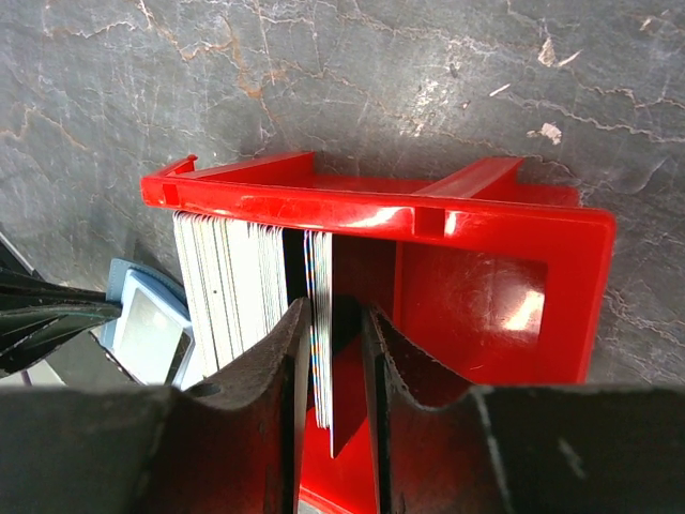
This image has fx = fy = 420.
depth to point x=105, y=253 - 33.2 centimeters
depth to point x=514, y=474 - 3.2 centimeters
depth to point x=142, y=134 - 26.0 centimeters
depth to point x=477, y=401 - 3.7 centimeters
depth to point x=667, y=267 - 13.9 centimeters
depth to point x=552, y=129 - 14.3 centimeters
